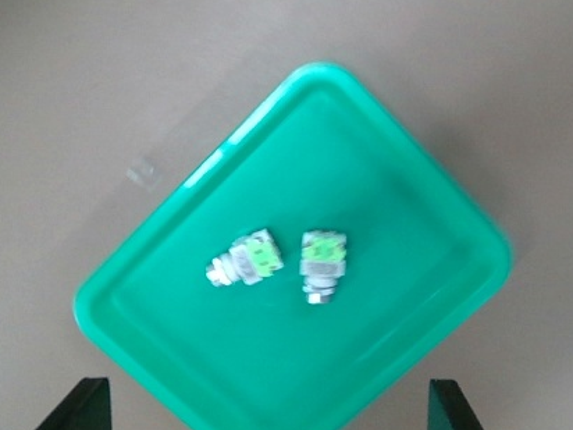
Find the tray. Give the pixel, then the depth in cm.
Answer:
(415, 196), 48.3 cm

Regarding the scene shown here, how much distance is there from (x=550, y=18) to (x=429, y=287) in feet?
0.857

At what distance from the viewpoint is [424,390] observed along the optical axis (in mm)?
531

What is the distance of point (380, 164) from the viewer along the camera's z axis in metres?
0.478

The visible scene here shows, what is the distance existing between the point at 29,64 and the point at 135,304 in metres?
0.240

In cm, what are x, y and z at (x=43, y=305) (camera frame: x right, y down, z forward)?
(-23.7, 8.8, 53.9)

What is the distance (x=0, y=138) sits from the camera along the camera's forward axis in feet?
1.649

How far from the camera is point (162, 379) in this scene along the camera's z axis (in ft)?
1.674

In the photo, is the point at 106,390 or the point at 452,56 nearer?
the point at 106,390

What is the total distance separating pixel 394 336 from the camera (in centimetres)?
51.5

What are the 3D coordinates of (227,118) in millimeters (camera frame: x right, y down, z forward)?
(-53, -87, 484)

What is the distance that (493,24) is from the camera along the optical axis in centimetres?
45.6

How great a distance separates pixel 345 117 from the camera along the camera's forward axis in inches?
18.53

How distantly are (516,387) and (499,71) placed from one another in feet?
1.001

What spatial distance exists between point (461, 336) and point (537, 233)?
0.401ft

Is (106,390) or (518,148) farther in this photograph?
(518,148)

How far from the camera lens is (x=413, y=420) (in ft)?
1.764
